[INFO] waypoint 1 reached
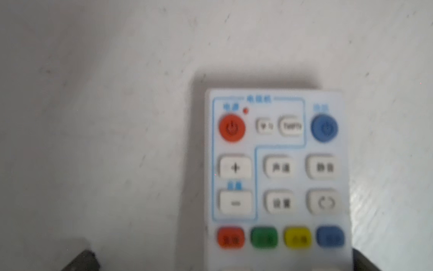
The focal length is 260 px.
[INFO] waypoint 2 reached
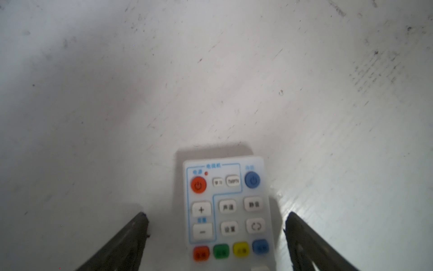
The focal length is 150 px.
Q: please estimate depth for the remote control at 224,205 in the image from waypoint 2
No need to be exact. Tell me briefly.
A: Approximately 86 millimeters.
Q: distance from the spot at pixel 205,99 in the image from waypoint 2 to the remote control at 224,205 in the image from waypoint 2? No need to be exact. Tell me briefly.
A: Straight line: 65 millimeters.
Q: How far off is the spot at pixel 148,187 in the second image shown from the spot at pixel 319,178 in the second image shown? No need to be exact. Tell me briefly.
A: Roughly 115 millimeters in a straight line.
